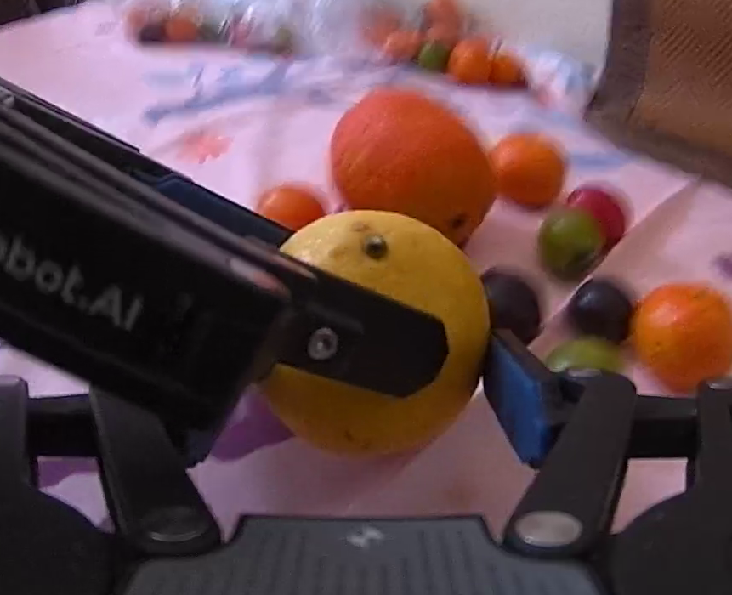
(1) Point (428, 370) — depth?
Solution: 11.8 centimeters.
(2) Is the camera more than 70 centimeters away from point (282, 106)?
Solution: Nope.
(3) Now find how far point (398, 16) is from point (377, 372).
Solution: 53.4 centimeters.
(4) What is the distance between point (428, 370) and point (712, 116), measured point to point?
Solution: 41.4 centimeters.
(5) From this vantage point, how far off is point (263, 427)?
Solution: 20.5 centimeters.
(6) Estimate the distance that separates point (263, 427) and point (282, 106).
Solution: 28.9 centimeters.
